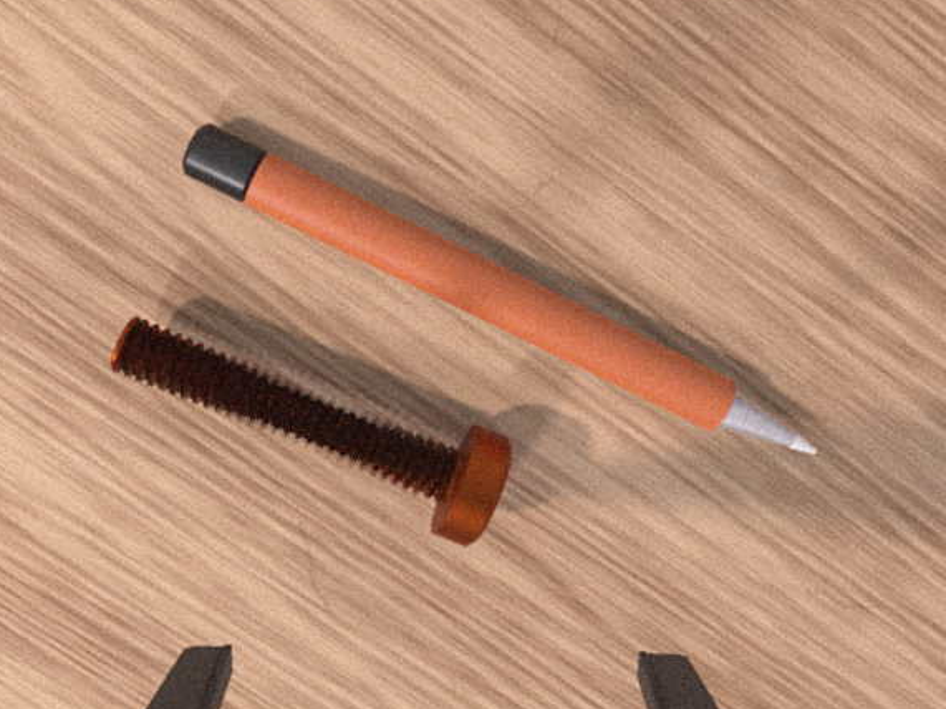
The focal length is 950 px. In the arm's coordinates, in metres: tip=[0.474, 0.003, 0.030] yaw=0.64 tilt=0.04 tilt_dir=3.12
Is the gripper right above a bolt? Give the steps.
Bolt: pixel (391, 453)
Spot straight below the gripper: (441, 537)
Offset right in the picture ≈ -0.009 m
Offset up in the picture ≈ 0.016 m
Picture right, in the arm's axes = (cos(yaw), sin(yaw)) = (cos(0.64), sin(0.64)) = (0.802, 0.597)
Picture up, in the arm's axes = (-sin(yaw), cos(yaw)) = (-0.597, 0.802)
Move = offset right · picture right + offset up · picture up = -0.009 · (0.802, 0.597) + 0.016 · (-0.597, 0.802) = (-0.017, 0.007) m
Target = tip + move = (0.474, 0.003) + (-0.017, 0.007) = (0.457, 0.010) m
Distance to move = √((-0.017)² + 0.007²) = 0.018 m
Lined up (within 0.02 m)? 0.018 < 0.02, so yes
